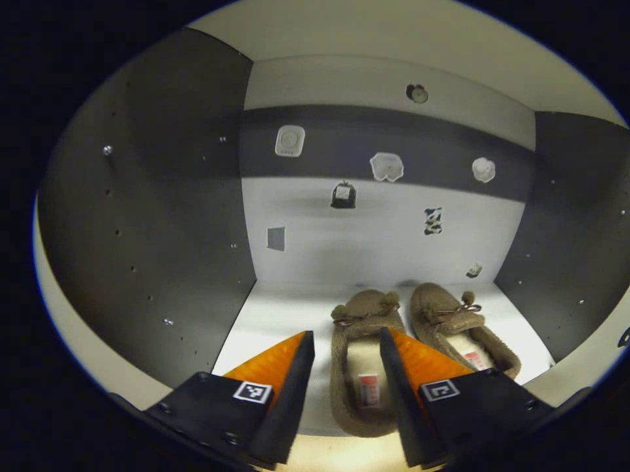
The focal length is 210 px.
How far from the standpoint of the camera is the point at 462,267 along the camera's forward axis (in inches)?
13.35

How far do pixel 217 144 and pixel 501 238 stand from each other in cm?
51.8

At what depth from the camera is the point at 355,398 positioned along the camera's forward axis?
0.430 feet

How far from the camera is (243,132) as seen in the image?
25.3cm

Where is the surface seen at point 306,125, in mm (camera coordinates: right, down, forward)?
(-17, -167, 245)

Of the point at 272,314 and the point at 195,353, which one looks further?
the point at 272,314

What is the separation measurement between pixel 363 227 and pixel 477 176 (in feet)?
0.708

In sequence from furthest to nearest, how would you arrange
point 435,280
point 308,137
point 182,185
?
point 435,280 → point 308,137 → point 182,185

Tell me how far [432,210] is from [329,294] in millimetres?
234

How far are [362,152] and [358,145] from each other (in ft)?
0.041

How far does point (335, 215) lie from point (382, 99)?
0.203m

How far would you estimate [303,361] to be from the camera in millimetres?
102

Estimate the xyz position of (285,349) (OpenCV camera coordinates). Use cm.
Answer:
(-2.2, 8.2, 11.6)

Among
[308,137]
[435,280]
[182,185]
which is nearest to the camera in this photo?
[182,185]

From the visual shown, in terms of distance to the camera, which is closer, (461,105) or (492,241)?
(461,105)

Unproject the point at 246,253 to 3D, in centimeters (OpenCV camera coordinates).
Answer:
(-11.3, 3.1, 33.0)

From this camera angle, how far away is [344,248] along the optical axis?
0.329 m

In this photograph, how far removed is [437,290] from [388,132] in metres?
0.263

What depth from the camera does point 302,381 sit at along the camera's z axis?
0.091 m

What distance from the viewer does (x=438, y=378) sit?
64mm

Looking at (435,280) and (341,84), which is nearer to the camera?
(341,84)

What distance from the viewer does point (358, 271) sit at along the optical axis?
1.146ft

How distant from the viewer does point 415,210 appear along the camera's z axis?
0.291 m
